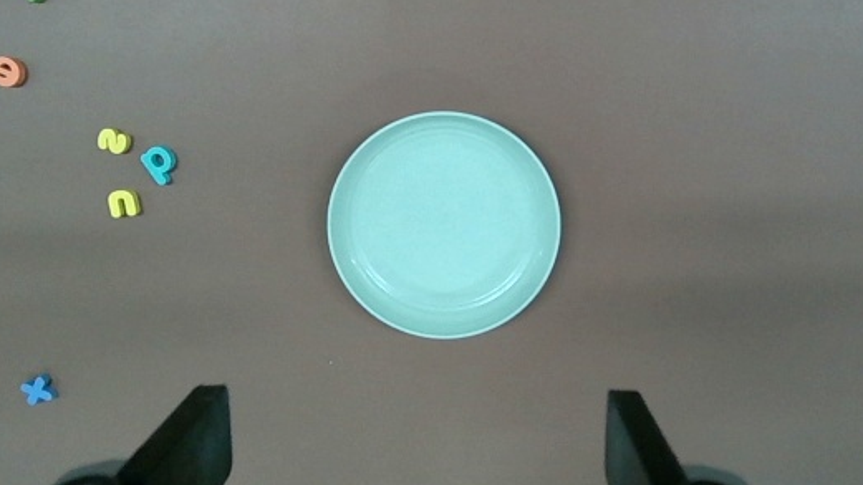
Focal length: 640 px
I'm about to grab the blue plate. How wide is it?
=> Approx. 19.8 cm
